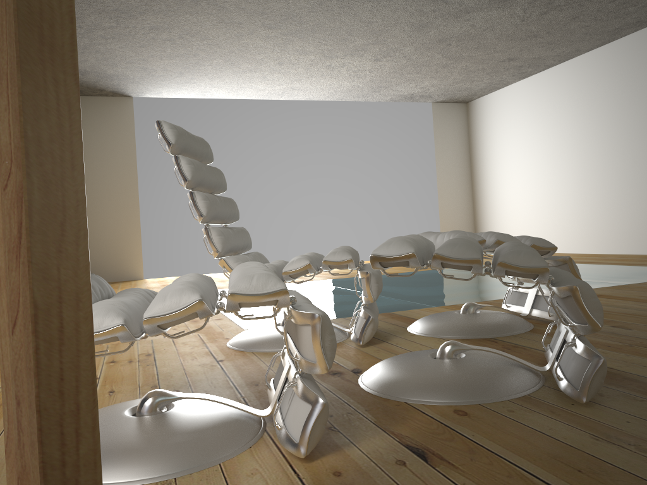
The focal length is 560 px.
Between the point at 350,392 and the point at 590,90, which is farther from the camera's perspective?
the point at 590,90

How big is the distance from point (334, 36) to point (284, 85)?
1.84 meters

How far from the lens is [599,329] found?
1333 millimetres

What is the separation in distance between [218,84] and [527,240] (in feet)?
18.5

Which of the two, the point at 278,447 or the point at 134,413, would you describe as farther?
the point at 134,413

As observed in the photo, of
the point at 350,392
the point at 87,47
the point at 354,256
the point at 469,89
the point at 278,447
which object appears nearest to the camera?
the point at 278,447

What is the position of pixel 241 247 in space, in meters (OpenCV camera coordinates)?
(-0.38, 0.10, 2.58)

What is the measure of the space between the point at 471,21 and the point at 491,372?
187 inches

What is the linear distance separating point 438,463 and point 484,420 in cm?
27

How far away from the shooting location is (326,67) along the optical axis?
22.1ft

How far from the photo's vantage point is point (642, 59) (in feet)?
20.0

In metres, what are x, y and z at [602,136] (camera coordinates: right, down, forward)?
(3.31, -1.06, 6.65)

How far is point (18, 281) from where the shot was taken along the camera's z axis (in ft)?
1.97

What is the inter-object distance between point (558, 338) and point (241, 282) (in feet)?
3.56

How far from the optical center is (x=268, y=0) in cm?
473

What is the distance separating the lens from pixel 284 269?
2.24m

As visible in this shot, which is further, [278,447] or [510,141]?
[510,141]

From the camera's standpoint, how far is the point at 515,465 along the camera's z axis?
106cm

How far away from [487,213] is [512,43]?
3.21 meters

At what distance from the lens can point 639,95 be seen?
20.1ft

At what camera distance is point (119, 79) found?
264 inches

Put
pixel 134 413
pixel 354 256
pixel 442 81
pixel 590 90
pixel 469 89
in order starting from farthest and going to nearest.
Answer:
pixel 469 89 → pixel 442 81 → pixel 590 90 → pixel 354 256 → pixel 134 413

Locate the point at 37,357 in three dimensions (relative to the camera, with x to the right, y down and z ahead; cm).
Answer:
(-31, 14, 60)
